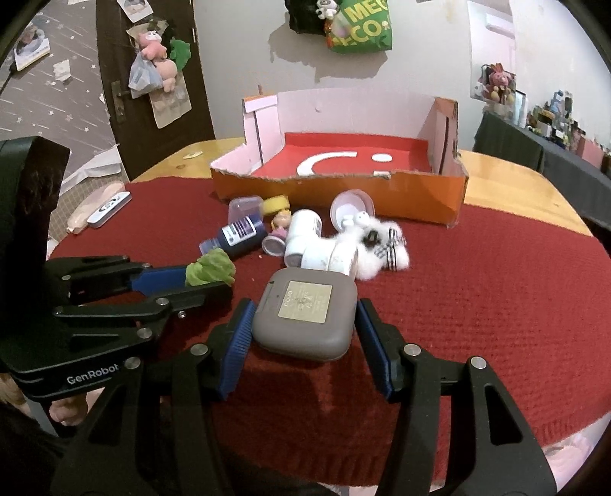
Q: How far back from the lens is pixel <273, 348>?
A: 10.3 cm
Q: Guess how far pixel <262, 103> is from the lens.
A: 32.5 cm
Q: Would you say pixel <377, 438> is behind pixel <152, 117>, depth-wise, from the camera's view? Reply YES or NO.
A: NO
